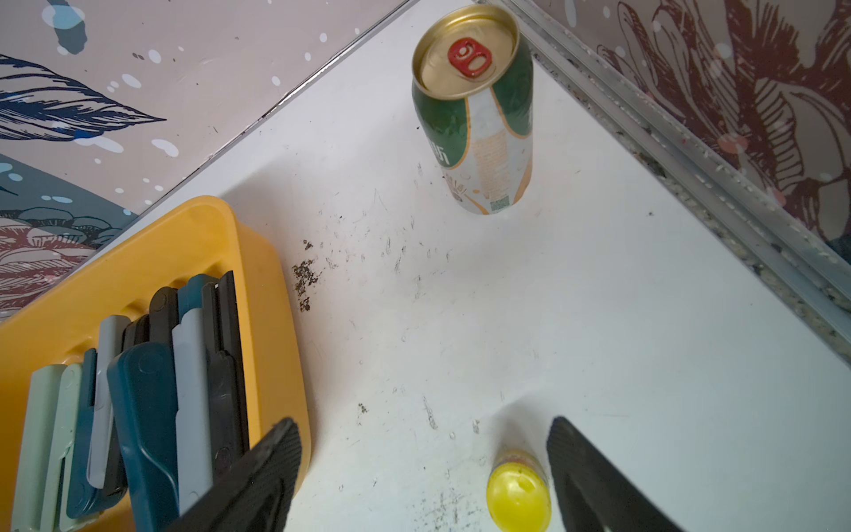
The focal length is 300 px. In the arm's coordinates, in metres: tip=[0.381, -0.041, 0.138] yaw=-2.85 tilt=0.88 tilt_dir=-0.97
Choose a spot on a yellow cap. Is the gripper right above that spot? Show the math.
Yellow cap: at (518, 492)
Where the gripper would land: (486, 407)
Offset right in the picture ≈ 0.020 m
Offset up in the picture ≈ -0.035 m
Picture right, in the arm's axes = (cos(yaw), sin(yaw)) = (cos(-2.85), sin(-2.85)) = (-0.958, -0.287)
Picture up, in the arm's axes = (-sin(yaw), cos(yaw)) = (0.287, -0.958)
Move = offset right × picture right + offset up × picture up = 0.020 × (-0.958, -0.287) + (-0.035) × (0.287, -0.958) = (-0.029, 0.028) m
Target = tip + move = (0.381, -0.041) + (-0.029, 0.028) = (0.352, -0.013) m
Distance to move = √((-0.029)² + 0.028²) = 0.040 m
Lined up (within 0.02 m)? 0.040 ≥ 0.02, so no
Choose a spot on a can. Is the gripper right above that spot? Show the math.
Can: at (471, 91)
Where the gripper would land: (486, 407)
Offset right in the picture ≈ 0.020 m, ignoring height (the point only appears left of the landing spot because of the viewpoint)
Offset up in the picture ≈ 0.133 m
Picture right, in the arm's axes = (cos(yaw), sin(yaw)) = (cos(-2.85), sin(-2.85)) = (-0.958, -0.287)
Picture up, in the arm's axes = (-sin(yaw), cos(yaw)) = (0.287, -0.958)
Move = offset right × picture right + offset up × picture up = 0.020 × (-0.958, -0.287) + 0.133 × (0.287, -0.958) = (0.019, -0.133) m
Target = tip + move = (0.381, -0.041) + (0.019, -0.133) = (0.400, -0.174) m
Distance to move = √(0.019² + (-0.133)²) = 0.134 m
Lined up (within 0.02 m)? 0.134 ≥ 0.02, so no
